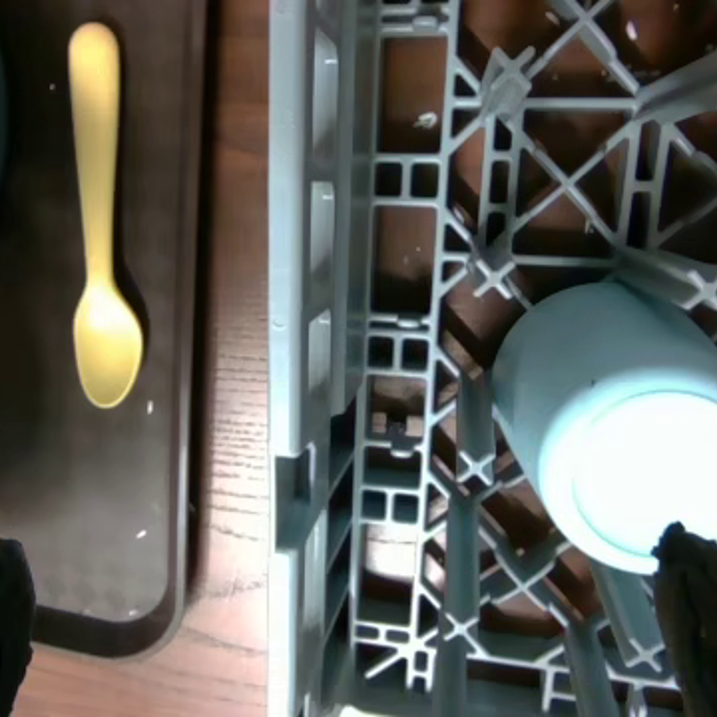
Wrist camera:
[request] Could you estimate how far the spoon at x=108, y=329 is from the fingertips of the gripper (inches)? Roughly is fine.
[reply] About 9 inches from the spoon at x=108, y=329.
